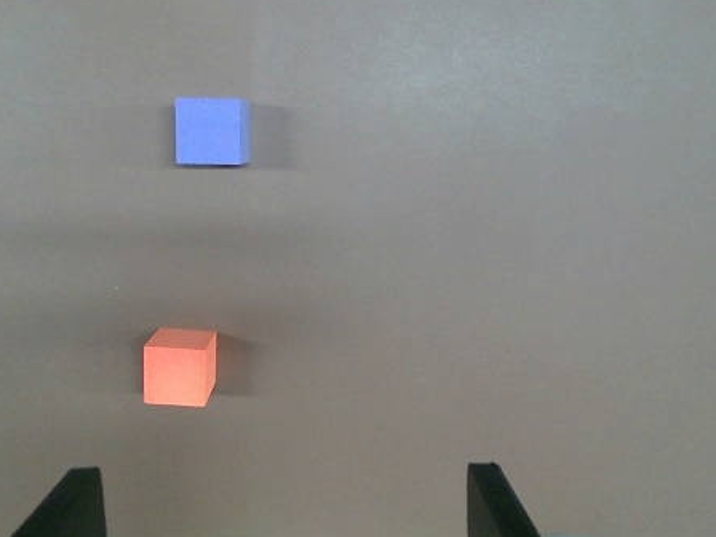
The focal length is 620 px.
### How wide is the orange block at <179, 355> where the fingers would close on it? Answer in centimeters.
I'd estimate 6.9 centimeters.

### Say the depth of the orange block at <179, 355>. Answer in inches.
I'd say 24.0 inches.

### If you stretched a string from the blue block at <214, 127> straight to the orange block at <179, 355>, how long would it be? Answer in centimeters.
~22.5 centimeters

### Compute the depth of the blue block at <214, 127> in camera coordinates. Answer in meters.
Estimated at 0.565 meters.

